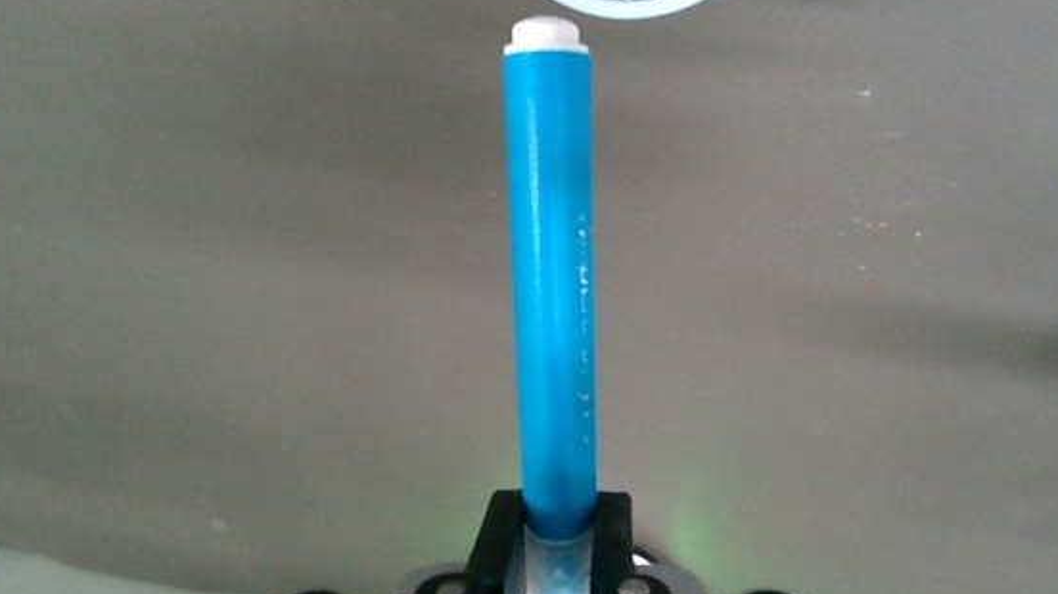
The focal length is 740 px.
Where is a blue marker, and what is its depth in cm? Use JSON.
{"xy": [547, 69], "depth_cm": 12.5}
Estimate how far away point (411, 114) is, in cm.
37.5
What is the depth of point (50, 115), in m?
0.410
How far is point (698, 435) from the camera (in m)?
0.513
